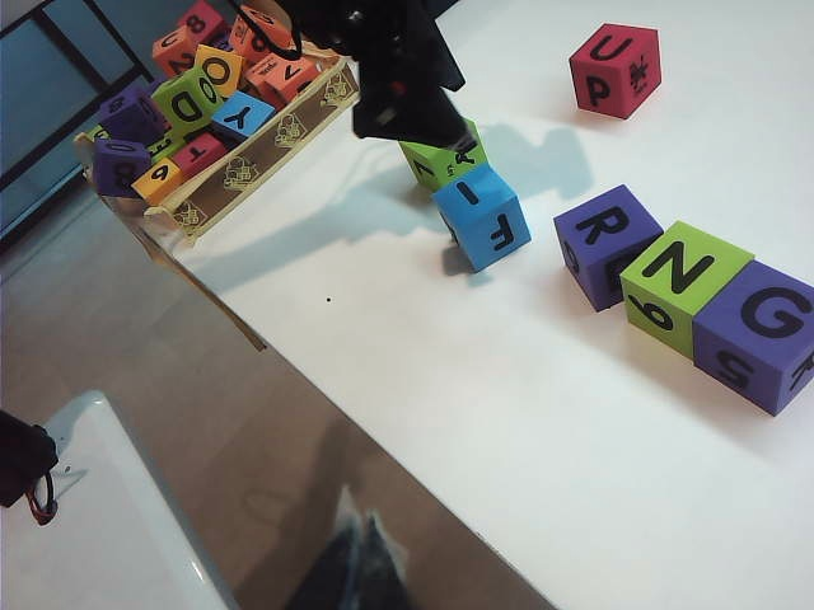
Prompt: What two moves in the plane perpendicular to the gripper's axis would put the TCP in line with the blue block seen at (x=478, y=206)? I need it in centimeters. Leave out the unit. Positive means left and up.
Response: (-4.9, -7.8)

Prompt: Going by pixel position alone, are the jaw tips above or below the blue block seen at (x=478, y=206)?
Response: Below.

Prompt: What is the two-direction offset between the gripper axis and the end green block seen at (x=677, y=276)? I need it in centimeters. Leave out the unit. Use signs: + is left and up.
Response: (-15.1, -7.5)

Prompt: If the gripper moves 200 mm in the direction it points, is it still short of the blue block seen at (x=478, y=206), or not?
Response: Yes.

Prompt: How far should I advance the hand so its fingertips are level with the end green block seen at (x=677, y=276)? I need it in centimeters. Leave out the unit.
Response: 22.5

